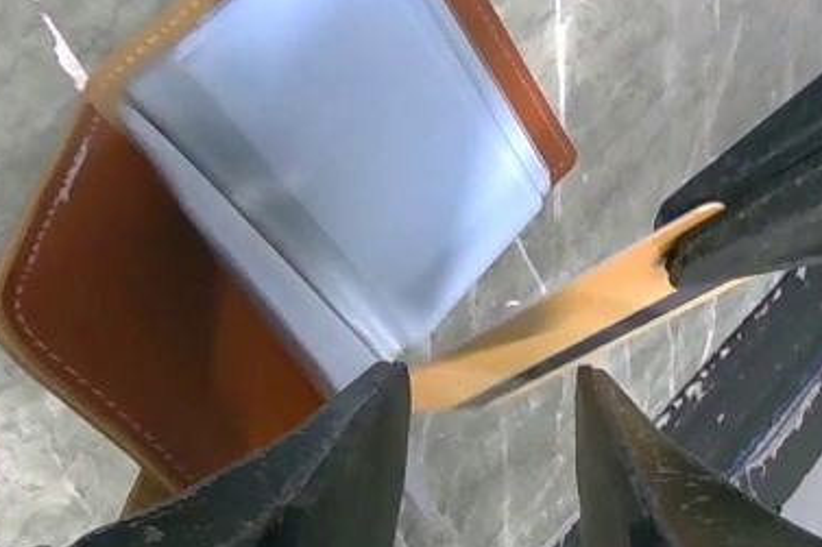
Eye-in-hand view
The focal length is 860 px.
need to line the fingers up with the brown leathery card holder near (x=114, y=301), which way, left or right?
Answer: left
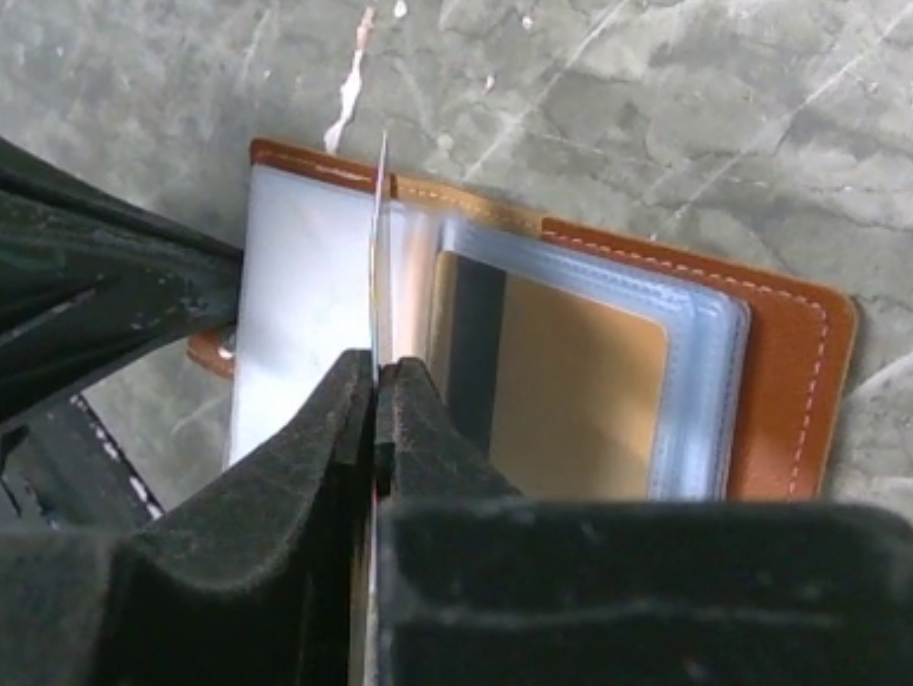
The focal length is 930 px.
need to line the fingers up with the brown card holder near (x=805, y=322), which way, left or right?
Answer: right
